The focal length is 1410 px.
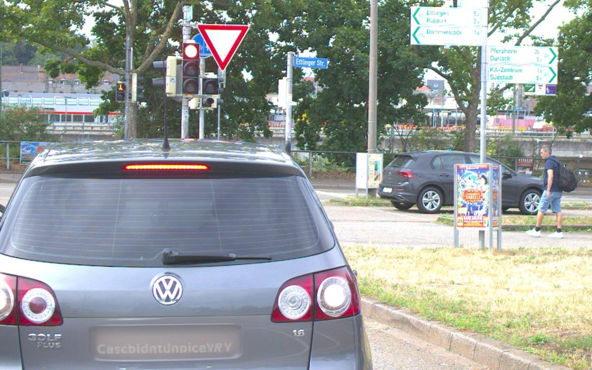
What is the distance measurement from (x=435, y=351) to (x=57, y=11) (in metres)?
33.5

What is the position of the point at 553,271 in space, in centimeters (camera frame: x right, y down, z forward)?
(294, 99, 1603)

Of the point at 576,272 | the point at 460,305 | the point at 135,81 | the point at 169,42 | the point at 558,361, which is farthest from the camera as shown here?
the point at 135,81

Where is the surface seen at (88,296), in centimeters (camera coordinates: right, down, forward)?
(-79, 42, 541)

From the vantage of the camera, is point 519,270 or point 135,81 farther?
point 135,81

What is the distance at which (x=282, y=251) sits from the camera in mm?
6685

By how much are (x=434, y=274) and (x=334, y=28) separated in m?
31.2

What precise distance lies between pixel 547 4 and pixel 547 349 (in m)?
44.4

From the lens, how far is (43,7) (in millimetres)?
45742

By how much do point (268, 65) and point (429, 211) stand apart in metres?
14.9

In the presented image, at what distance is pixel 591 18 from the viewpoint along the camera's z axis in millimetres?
53107

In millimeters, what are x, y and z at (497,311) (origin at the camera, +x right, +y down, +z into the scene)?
(1692, 1049, 11772)

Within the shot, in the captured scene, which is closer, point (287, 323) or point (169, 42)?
point (287, 323)

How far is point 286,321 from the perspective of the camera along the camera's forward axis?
5.44m

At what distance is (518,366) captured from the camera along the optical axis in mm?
9307

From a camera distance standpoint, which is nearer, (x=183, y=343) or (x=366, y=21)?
(x=183, y=343)

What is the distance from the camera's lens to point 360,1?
153 feet

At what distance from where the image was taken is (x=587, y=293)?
44.5 feet

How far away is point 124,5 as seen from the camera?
4502 centimetres

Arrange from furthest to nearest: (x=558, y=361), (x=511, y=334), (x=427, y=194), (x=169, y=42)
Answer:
(x=169, y=42) > (x=427, y=194) > (x=511, y=334) > (x=558, y=361)

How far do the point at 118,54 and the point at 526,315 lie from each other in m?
37.9

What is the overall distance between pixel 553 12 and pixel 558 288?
1391 inches

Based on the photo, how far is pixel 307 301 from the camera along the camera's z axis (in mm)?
5473
